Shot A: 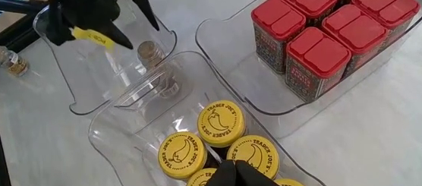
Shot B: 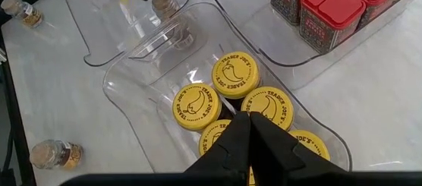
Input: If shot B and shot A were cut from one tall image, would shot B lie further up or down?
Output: down
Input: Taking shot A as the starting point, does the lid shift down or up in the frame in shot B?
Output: up
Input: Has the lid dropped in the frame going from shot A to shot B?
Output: no
